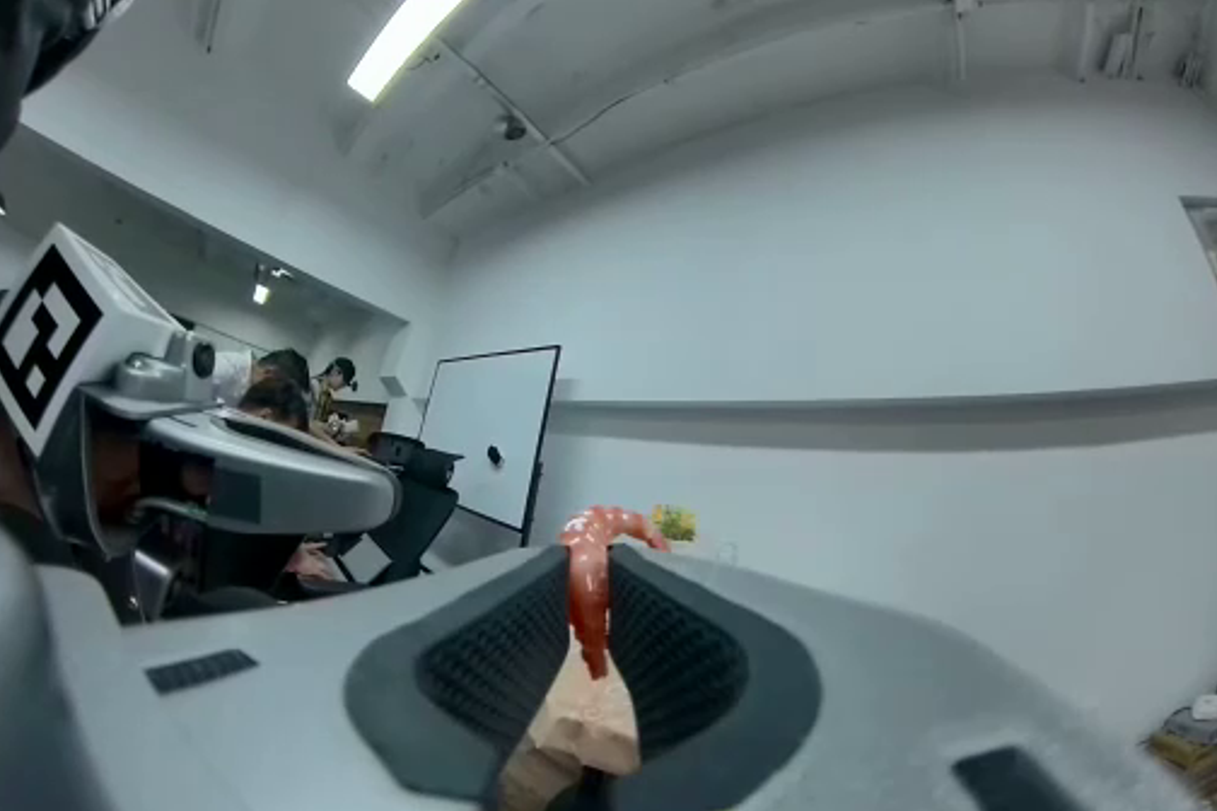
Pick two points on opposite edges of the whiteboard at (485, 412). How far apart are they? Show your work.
Physical size ≈ 79.1 cm
Endpoints: (465, 509), (499, 353)
Size in pixels = √((499 − 465)² + (509 − 353)²) = 160 px
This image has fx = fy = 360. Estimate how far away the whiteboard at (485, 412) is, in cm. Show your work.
Distance from the camera = focal length × physical size / size in pixels = 360 × 79.1 / 160 = 178.0 cm
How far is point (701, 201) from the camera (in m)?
1.521
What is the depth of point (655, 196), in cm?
169.0
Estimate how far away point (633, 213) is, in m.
1.743
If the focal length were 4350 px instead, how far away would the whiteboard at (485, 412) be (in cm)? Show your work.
Distance from the camera = focal length × physical size / size in pixels = 4350 × 79.1 / 160 = 2150.5 cm
